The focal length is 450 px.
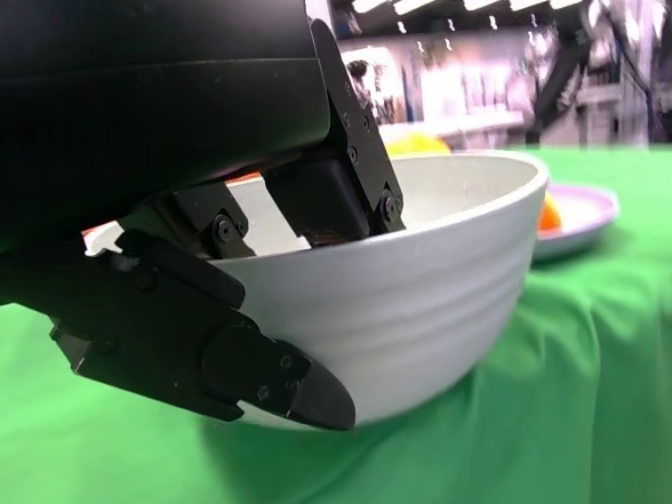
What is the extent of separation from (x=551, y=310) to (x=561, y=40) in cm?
199.5

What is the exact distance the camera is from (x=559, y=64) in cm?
178.5

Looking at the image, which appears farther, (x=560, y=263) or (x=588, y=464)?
(x=560, y=263)

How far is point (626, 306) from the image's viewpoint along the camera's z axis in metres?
0.247

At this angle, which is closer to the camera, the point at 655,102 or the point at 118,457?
the point at 118,457

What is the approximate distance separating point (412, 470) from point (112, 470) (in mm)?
124

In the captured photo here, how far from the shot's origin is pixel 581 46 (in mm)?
1736

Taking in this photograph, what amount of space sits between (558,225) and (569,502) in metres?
0.193

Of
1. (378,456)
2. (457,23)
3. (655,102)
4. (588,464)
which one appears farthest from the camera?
(457,23)

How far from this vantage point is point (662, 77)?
89.45 inches

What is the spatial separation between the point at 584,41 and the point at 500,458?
2.005m

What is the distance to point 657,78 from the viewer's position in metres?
2.247

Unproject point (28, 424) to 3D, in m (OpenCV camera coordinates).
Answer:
(-0.156, 0.088, 0.224)

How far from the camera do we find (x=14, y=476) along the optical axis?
189 millimetres

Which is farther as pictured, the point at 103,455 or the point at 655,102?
the point at 655,102

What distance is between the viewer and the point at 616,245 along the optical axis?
1.075ft

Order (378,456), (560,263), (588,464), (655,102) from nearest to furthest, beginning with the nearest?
(378,456) → (588,464) → (560,263) → (655,102)

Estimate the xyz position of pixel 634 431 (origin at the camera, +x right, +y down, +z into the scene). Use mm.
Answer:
(165, 99, 240)

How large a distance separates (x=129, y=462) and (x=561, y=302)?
0.230 metres

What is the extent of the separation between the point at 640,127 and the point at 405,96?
3080 millimetres

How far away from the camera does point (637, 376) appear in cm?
23.8

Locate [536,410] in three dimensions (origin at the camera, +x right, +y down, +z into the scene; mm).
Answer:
(96, 76, 209)

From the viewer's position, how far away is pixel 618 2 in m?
1.935
